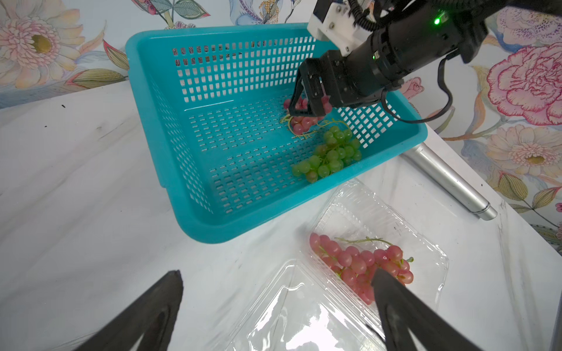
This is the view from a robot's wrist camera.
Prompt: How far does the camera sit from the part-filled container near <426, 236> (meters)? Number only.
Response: 0.331

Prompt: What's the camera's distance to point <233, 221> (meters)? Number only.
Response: 0.167

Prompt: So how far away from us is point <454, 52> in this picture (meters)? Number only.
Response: 0.167

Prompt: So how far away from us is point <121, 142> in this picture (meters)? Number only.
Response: 0.281

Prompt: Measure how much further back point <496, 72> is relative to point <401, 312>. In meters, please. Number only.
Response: 0.323

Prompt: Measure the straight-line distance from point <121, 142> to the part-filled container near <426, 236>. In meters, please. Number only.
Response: 0.496

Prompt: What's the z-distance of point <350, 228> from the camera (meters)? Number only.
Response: 0.305

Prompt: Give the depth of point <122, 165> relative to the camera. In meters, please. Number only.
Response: 0.268

